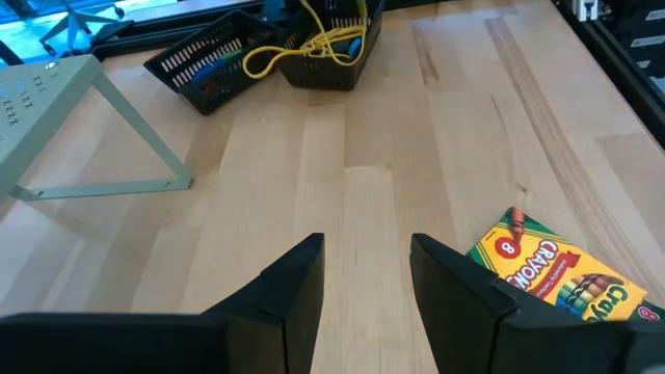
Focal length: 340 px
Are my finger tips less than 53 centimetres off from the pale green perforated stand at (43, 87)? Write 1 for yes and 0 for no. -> 1
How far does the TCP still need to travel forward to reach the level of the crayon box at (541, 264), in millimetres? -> 113 millimetres
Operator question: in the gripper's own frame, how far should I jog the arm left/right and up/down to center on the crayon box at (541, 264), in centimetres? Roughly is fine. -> right: 14 centimetres; down: 8 centimetres
